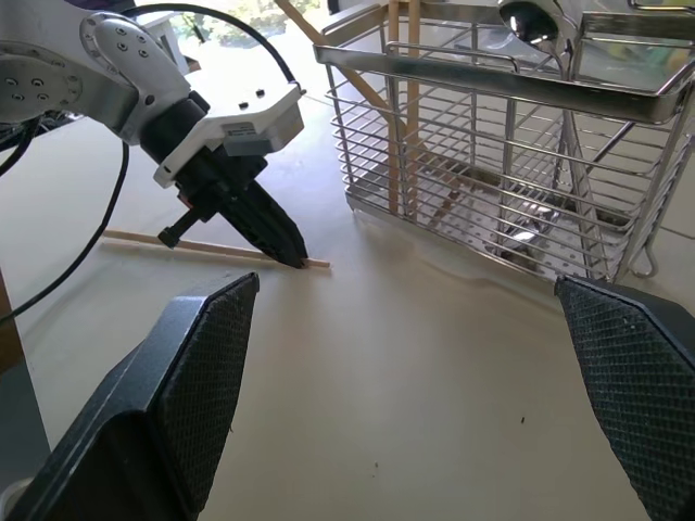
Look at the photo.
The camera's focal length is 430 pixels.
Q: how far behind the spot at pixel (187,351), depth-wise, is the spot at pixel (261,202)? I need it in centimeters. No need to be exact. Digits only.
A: 25
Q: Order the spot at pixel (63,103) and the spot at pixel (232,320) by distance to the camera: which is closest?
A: spot at pixel (232,320)
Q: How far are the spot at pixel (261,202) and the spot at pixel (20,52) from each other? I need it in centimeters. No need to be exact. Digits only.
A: 16
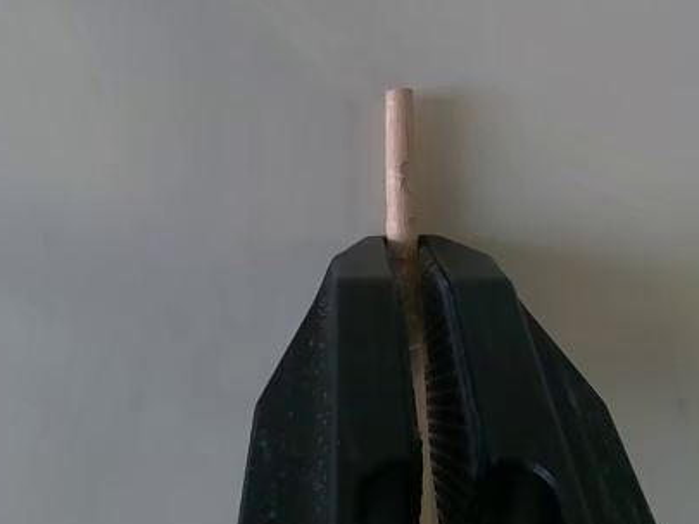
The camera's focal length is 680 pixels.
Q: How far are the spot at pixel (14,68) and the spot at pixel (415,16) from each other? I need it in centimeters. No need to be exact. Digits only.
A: 6
